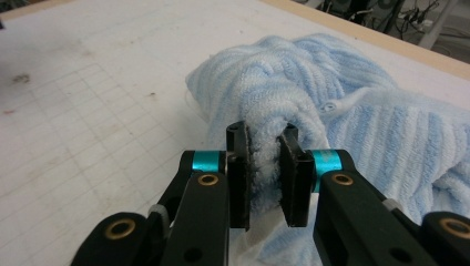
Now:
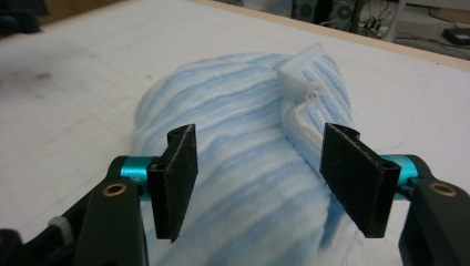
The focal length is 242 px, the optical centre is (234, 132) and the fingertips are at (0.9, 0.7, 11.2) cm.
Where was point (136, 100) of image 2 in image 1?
[131, 134]
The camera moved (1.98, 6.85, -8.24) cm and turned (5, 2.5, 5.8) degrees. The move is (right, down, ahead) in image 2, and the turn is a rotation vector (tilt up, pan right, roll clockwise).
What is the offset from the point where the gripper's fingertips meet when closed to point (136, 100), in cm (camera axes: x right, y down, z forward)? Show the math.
Match in image 1: (131, 134)
Lens distortion: small
Without the rotation = (131, 134) rotated by (-5, -2.5, -5.8) degrees = (119, 167)
Parallax in y = 167 - 100 = 67 px
Pixels from centre = 167 - 132 = 35 px
Depth = (focal length * move down - pixels from centre * move ahead) / parallax = (242 * 6.85 - 35 * (-8.24)) / 67 = (1657.7 - (-288.4)) / 67 = 1946.1 / 67 = 29.0 cm
Right of the camera = (x - centre x) * depth / focal length = (136 - 234) * 29.0 / 242 = -11.7 cm
Down from the camera = (y - centre y) * depth / focal length = (100 - 132) * 29.0 / 242 = -3.8 cm
From the fingertips = (right, down, depth) - fingertips = (-11.7, -3.8, 29.0) - (0.9, 0.7, 11.2) = (-12.6, -4.5, 17.8) cm
Between the fingers? no
